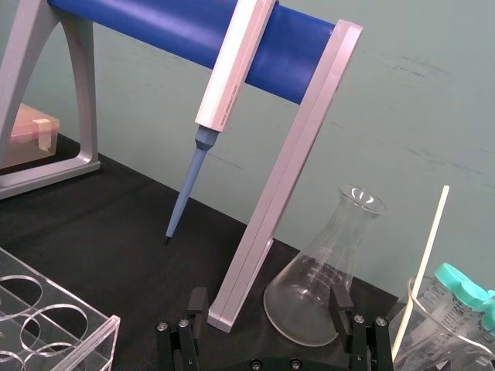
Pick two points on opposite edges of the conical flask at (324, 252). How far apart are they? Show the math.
Physical span ~ 15.5 cm
Opposite edges: (290, 339), (351, 185)
Span in pixels = sqrt((351 - 290)**2 + (339 - 185)**2) = 166 px
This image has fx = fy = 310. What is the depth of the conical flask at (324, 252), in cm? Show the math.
Distance from the camera = focal length * physical span / span in pixels = 310 * 15.5 / 166 = 28.9 cm
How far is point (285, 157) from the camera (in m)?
0.243
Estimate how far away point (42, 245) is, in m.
0.295
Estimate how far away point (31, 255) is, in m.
0.281
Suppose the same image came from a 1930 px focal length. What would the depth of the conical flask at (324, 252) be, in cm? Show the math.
Distance from the camera = focal length * physical span / span in pixels = 1930 * 15.5 / 166 = 180.2 cm
